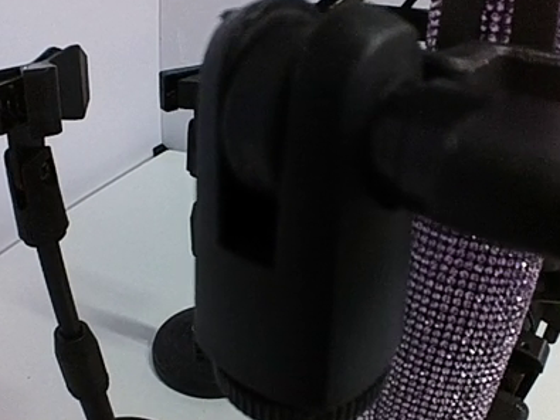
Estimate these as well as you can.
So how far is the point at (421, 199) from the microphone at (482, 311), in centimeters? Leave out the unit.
8
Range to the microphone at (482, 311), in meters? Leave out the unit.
0.11
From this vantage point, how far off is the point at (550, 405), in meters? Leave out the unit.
0.36
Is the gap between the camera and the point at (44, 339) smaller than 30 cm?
nope
